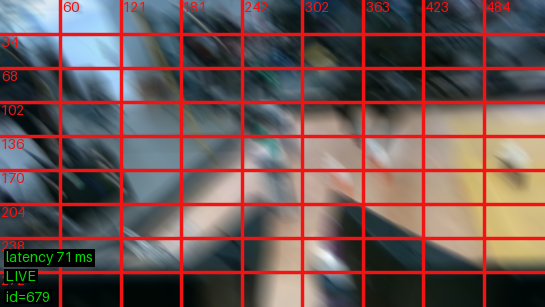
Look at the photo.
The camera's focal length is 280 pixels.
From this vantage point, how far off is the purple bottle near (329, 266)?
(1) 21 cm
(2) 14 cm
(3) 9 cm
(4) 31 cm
(1)
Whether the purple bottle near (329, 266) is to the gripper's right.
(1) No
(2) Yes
(2)
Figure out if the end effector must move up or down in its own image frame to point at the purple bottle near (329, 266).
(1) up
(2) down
(2)
